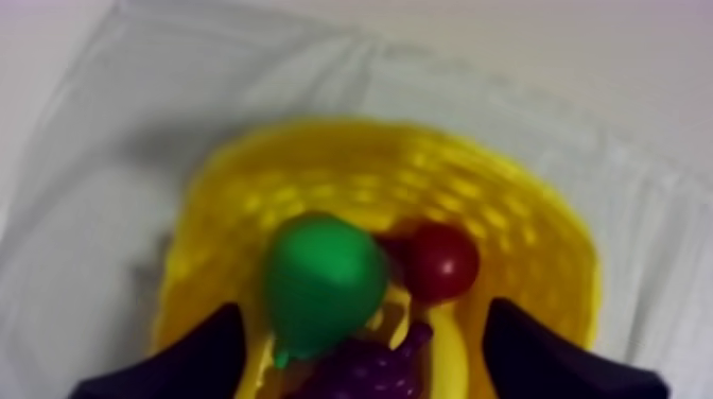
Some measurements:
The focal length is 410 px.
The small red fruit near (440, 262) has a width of 4.5 centimetres.
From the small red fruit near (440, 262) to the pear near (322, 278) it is 6.9 centimetres.
